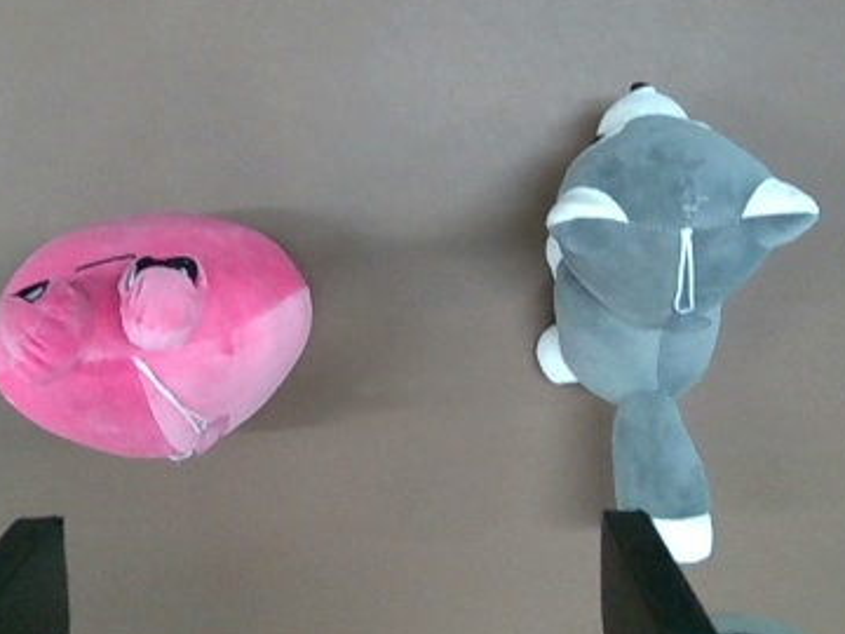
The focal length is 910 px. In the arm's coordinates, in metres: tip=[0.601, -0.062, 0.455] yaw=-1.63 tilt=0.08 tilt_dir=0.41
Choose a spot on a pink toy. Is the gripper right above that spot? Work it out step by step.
Pink toy: at (142, 334)
Where the gripper would land: (397, 255)
Offset right in the image ~ -0.119 m
Offset up in the image ~ -0.016 m
Image right, in the arm's axes = (cos(yaw), sin(yaw)) = (cos(-1.63), sin(-1.63)) = (-0.059, -0.998)
Image up, in the arm's axes = (-sin(yaw), cos(yaw)) = (0.998, -0.059)
Move = offset right * image right + offset up * image up = -0.119 * (-0.059, -0.998) + (-0.016) * (0.998, -0.059) = (-0.009, 0.120) m
Target = tip + move = (0.601, -0.062) + (-0.009, 0.120) = (0.592, 0.058) m
Distance to move = sqrt((-0.009)**2 + 0.120**2) = 0.120 m
Lined up (within 0.02 m)? 0.120 >= 0.02, so no
